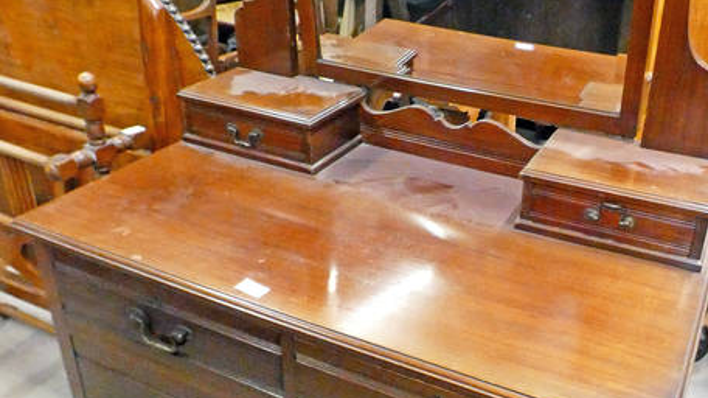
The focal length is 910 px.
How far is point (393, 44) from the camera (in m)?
1.703
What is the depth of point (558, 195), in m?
1.450
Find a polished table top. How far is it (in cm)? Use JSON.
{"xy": [409, 280], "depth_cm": 137.7}
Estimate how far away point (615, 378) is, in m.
1.192
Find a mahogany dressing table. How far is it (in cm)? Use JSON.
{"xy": [415, 294], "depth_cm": 134.7}
